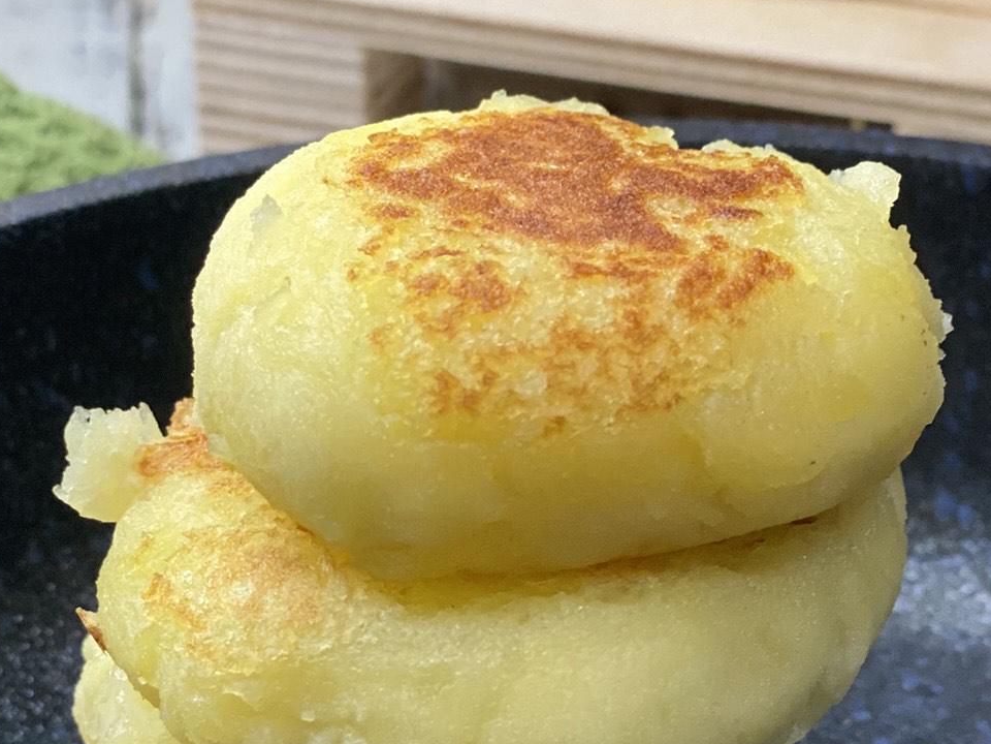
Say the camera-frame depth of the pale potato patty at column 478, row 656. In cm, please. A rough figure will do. Roughly 32 centimetres from the viewpoint.
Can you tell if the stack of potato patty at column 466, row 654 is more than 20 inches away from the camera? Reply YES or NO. NO
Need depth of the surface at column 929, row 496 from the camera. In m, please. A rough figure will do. The camera is 0.46 metres from the surface at column 929, row 496.
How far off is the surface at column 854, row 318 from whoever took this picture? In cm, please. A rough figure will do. It's roughly 32 centimetres from the lens.
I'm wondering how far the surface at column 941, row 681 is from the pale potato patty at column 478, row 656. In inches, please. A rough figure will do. Around 5 inches.
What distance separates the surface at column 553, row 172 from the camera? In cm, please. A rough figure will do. Close to 33 centimetres.
